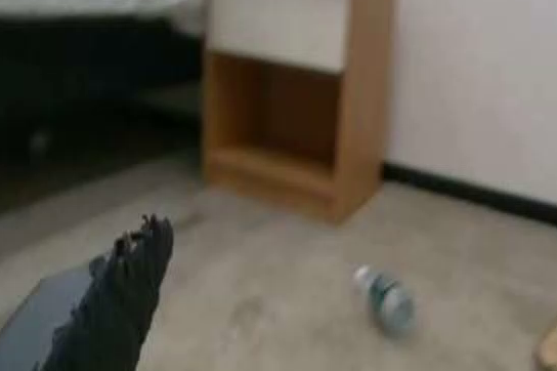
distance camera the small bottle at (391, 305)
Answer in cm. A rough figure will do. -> The small bottle at (391, 305) sits about 83 cm away.
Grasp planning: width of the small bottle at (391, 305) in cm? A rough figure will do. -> My estimate is 6 cm.
